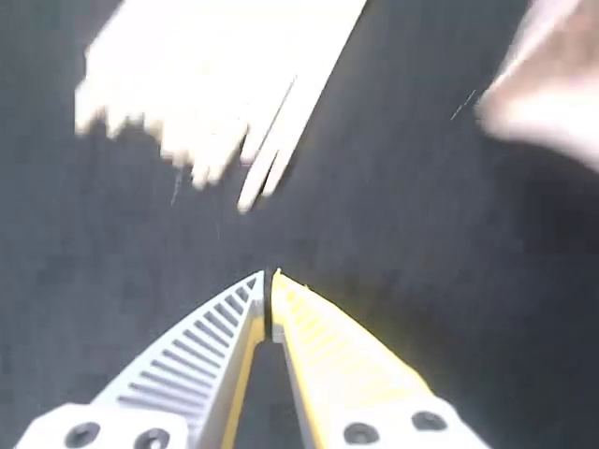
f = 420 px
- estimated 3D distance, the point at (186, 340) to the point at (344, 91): 11 cm.
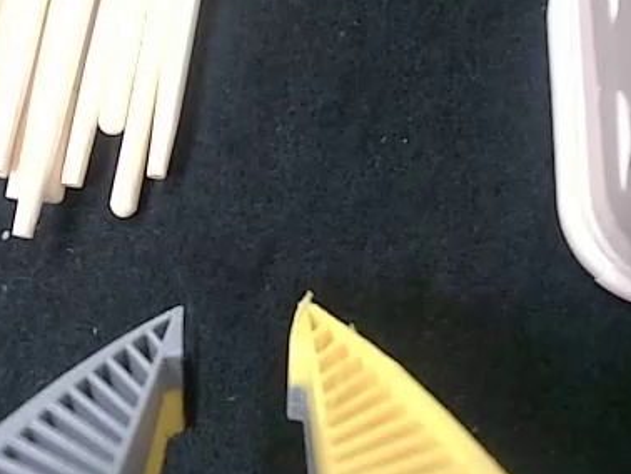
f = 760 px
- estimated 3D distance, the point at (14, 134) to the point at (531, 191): 11 cm.
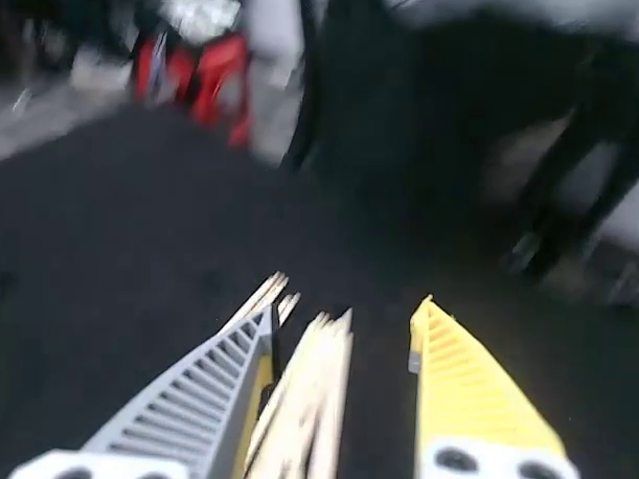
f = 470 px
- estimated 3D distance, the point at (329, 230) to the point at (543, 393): 21 cm.
